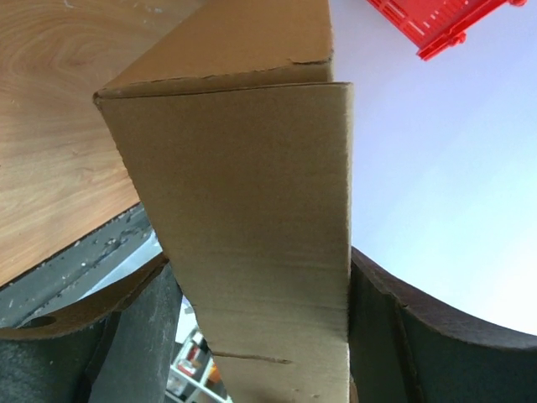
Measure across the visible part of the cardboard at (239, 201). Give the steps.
Real size: about 5.4 cm
Opposite edges: (143, 201), (349, 201)
Size in pixels = 349 - 143 = 206 px
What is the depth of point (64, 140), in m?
0.220
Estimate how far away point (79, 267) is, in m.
0.370
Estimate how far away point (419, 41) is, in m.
0.639
